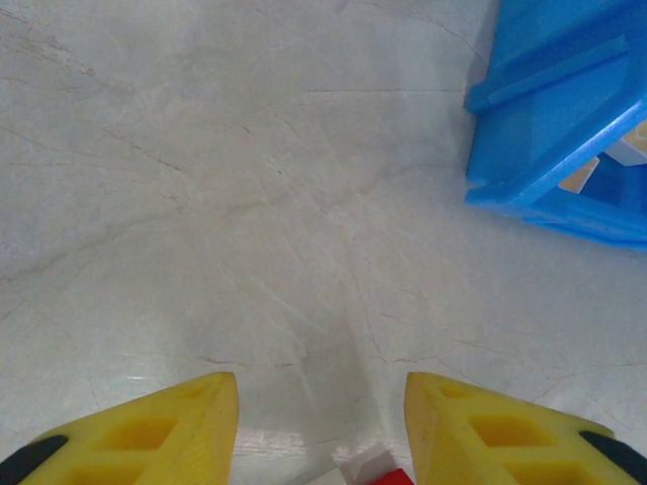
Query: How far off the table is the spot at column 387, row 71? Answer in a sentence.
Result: Its height is 0 mm.
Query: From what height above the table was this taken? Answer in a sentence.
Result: The camera is at 213 mm.
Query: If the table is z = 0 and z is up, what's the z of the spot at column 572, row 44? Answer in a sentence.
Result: It's 72 mm up.
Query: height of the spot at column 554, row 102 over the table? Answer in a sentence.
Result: It's 65 mm up.
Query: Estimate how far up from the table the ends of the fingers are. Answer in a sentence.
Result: I'd estimate 126 mm.
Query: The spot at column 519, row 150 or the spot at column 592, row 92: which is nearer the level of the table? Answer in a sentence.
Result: The spot at column 519, row 150 is lower.
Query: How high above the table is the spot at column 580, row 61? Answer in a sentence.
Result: Its height is 81 mm.
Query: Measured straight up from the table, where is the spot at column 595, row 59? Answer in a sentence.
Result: It's 88 mm up.
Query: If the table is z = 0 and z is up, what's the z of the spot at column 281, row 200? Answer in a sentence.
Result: It's 0 mm up.
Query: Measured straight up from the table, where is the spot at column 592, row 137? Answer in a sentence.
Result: Its height is 94 mm.
